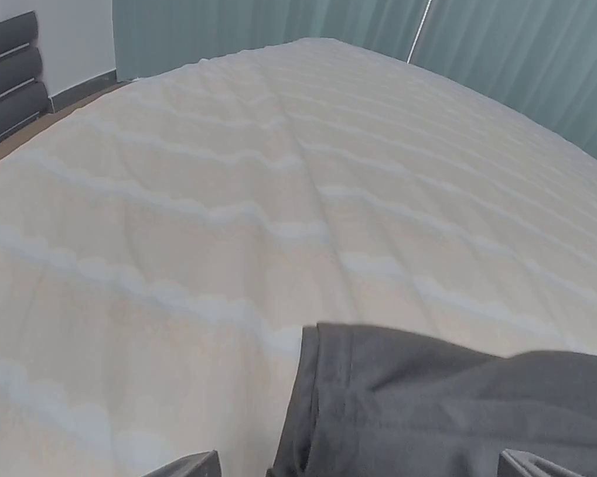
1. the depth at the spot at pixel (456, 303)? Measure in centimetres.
Approximately 18 cm
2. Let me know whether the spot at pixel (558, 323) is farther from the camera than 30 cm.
No
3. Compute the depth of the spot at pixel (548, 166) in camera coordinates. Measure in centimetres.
Approximately 49 cm
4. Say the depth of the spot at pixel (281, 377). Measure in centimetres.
Approximately 13 cm
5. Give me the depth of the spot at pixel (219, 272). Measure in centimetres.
Approximately 18 cm
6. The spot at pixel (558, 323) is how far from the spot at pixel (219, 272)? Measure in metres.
Approximately 0.25 m
